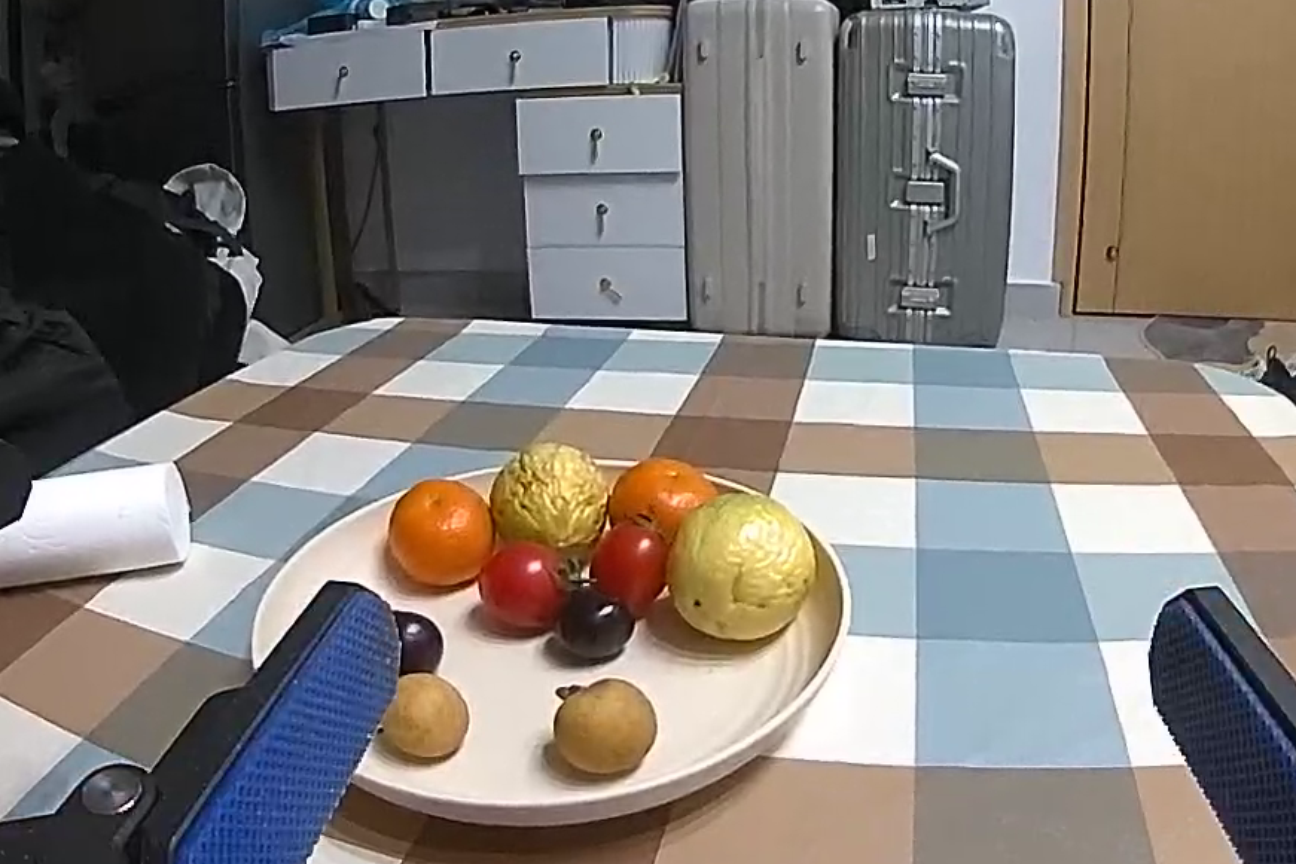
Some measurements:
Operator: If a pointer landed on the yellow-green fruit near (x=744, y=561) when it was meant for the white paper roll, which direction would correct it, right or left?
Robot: left
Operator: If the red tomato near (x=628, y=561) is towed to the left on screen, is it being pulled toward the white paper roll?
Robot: yes
